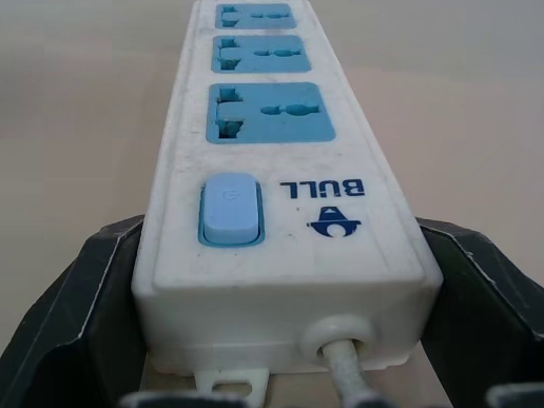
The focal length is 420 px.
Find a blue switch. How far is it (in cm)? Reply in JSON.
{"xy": [231, 213], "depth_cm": 7.7}
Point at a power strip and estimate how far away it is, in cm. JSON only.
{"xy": [283, 248], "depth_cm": 7.5}
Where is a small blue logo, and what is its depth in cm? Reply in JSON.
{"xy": [329, 215], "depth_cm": 8.1}
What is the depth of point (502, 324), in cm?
6.1
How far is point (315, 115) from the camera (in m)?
0.110
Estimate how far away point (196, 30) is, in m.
0.161
